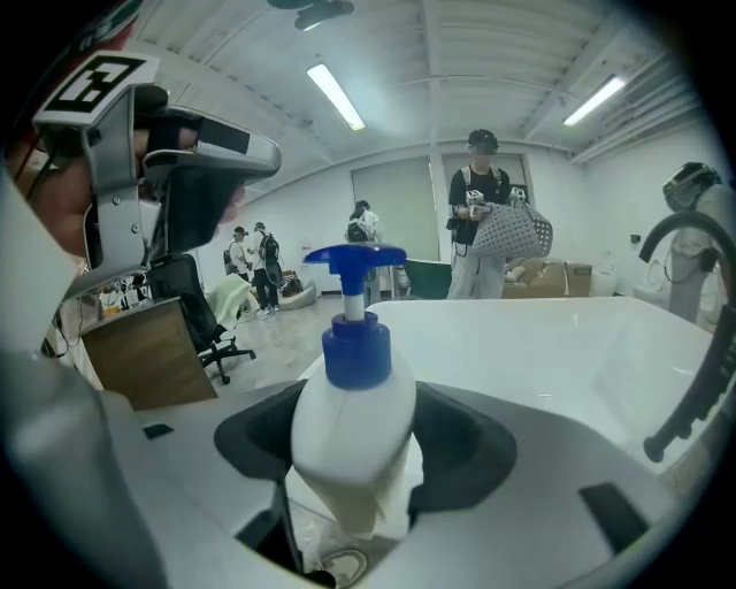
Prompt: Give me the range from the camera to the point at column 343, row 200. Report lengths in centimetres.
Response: 314.4 cm.

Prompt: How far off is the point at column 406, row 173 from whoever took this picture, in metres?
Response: 2.765 m.

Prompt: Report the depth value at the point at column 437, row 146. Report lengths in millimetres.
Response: 2379 mm.

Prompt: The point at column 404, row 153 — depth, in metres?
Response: 2.587 m.

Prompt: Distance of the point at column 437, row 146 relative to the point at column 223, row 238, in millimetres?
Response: 5287 mm.

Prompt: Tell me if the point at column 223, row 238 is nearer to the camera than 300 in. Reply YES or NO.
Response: YES.

